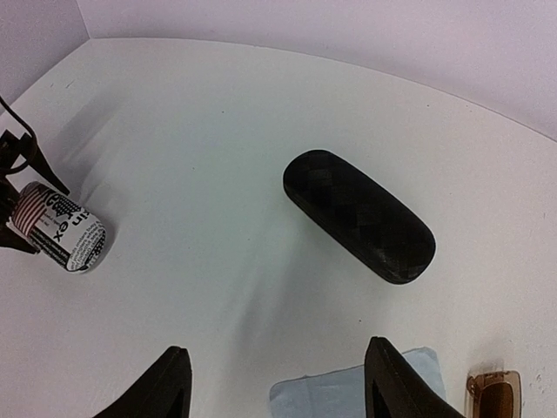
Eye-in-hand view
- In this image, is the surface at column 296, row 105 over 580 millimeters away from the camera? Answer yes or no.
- No
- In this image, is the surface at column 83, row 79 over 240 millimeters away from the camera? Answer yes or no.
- Yes
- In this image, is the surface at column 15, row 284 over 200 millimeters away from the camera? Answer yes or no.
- Yes
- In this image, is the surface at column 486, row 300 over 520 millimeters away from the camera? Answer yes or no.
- No
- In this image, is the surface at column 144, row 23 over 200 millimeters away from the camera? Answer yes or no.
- Yes
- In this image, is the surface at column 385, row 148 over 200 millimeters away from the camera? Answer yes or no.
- Yes
